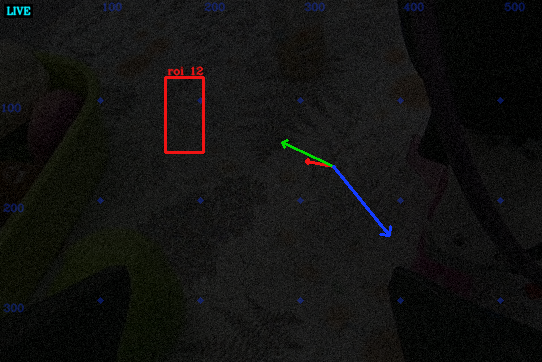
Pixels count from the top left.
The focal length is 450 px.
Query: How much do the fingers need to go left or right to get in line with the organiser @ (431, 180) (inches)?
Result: 5.4 in to the right
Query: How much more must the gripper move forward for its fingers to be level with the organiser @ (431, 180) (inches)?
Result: approximately 7.0 in
